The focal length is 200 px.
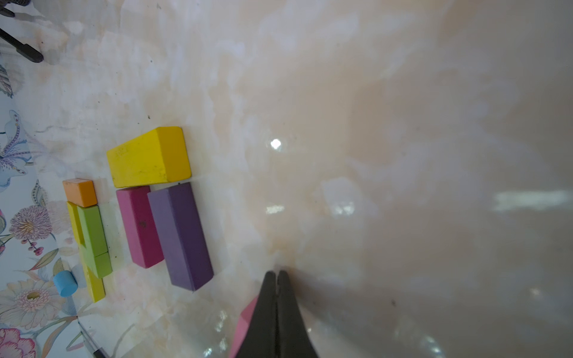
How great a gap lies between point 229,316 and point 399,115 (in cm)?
14.3

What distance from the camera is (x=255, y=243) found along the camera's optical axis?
0.106 m

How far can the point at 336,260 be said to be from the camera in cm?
8.2

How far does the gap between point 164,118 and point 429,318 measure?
0.165m

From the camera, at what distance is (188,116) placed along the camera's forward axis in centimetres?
12.0

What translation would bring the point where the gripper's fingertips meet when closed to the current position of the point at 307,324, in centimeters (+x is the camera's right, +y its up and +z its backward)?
(1.2, -1.7, -0.1)

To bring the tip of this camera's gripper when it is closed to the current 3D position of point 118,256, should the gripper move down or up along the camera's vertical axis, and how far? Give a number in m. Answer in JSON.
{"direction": "down", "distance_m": 0.045}

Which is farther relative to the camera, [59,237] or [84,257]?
[59,237]

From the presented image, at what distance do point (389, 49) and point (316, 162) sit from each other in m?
0.041

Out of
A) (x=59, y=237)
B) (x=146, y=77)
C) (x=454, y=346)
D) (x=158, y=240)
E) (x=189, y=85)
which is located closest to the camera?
(x=454, y=346)

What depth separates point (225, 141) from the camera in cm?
10.6

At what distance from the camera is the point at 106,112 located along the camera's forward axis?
191 millimetres

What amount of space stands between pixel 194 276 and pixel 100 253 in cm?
23.2

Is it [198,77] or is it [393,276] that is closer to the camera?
[393,276]

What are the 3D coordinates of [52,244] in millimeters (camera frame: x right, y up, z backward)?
(-642, -189, -564)

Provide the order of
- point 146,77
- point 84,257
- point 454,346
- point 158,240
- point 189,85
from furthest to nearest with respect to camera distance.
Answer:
point 84,257 → point 158,240 → point 146,77 → point 189,85 → point 454,346

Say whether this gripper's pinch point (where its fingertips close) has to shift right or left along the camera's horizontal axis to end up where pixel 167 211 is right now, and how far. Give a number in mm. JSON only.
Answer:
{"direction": "left", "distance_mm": 68}

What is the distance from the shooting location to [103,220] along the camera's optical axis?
255 mm

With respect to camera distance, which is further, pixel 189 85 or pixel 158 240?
pixel 158 240

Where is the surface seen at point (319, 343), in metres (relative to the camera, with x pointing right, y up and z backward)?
(0.018, -0.075, -0.094)

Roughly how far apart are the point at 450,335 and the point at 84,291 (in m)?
0.622

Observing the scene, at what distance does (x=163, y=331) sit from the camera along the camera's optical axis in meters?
0.202

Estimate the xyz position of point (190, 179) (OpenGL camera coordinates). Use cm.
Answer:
(-5.8, -0.4, -12.9)

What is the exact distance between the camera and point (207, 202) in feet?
0.404

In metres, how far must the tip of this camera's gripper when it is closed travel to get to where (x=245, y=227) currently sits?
0.033

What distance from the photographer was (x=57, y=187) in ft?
1.305

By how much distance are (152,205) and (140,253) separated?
5.7 cm
